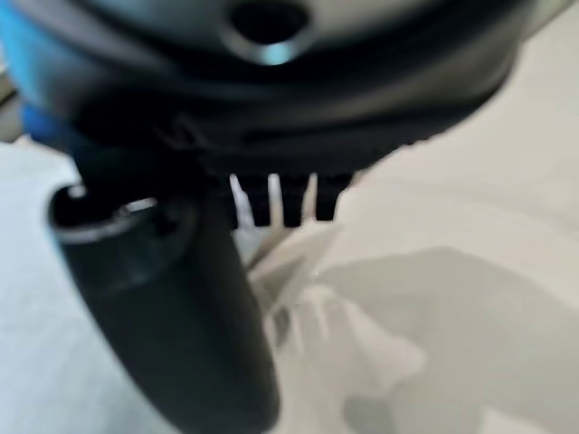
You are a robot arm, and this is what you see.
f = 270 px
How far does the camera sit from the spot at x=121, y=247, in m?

approximately 0.061 meters

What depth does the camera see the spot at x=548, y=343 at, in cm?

approximately 14.4 centimeters

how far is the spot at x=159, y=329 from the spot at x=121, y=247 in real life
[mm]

approximately 24 millimeters

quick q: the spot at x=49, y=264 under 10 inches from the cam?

yes

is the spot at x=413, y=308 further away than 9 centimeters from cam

yes

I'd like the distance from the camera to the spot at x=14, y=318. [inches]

approximately 6.1 inches

